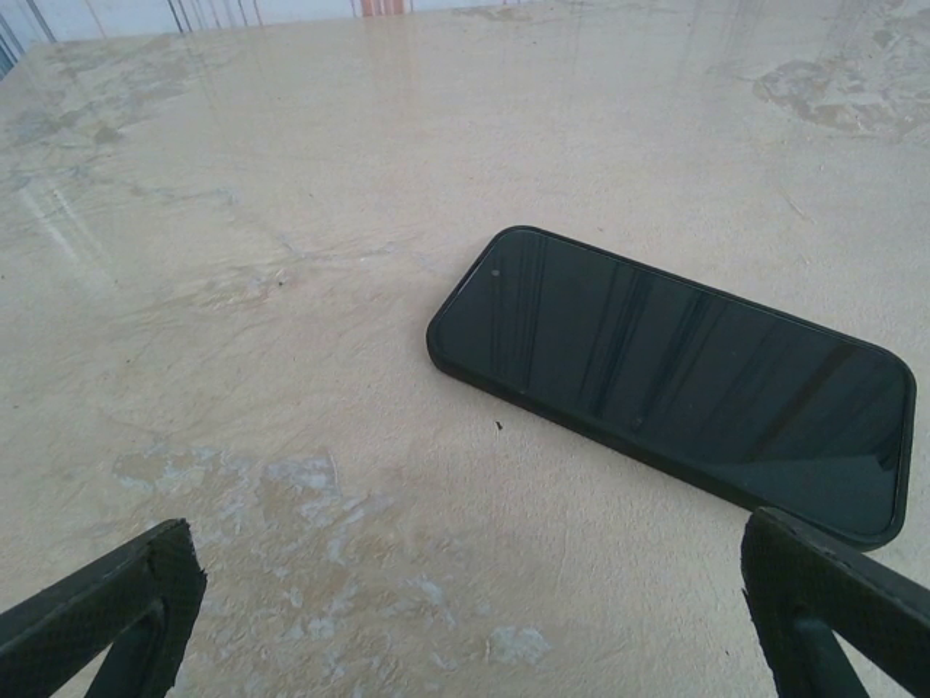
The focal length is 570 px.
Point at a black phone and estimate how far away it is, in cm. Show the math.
Position in the image: (760, 406)
Edges: (450, 297), (908, 461)
Apparent size = sqrt((908 - 450)^2 + (461 - 297)^2) = 486 px
True size ≈ 15.2 cm
Depth = focal length * true size / apparent size = 570 * 15.2 / 486 = 17.8 cm
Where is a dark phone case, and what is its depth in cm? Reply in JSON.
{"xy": [683, 471], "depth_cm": 16.9}
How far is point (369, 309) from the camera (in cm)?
22.0
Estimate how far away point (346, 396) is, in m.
0.195
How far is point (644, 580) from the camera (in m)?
0.153
